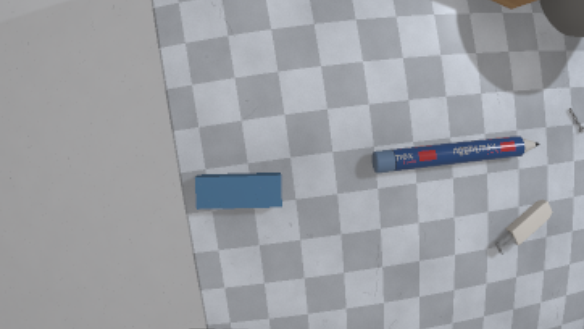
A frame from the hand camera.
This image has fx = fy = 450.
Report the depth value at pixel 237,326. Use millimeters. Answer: 329mm
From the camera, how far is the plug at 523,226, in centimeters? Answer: 32.3cm
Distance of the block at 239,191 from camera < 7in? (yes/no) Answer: no
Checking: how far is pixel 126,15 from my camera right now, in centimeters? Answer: 88.5cm
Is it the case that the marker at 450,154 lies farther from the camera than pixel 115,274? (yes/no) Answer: no
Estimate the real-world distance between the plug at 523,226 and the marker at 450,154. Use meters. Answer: 0.092m
